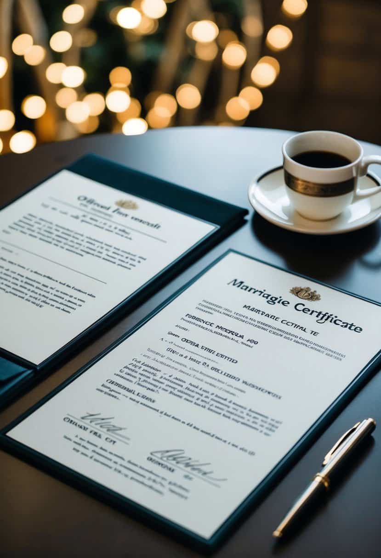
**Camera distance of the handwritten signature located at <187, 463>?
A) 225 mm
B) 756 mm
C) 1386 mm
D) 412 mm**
B)

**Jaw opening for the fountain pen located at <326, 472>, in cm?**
1.0 cm

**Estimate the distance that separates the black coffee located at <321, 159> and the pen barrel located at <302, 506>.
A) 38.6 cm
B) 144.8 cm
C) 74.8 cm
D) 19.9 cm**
A)

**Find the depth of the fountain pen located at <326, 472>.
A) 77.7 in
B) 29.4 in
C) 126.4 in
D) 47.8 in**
B)

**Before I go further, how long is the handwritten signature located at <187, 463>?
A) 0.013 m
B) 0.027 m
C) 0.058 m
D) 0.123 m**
C)

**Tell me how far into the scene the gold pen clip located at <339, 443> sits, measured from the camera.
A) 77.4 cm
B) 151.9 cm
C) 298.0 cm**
A)

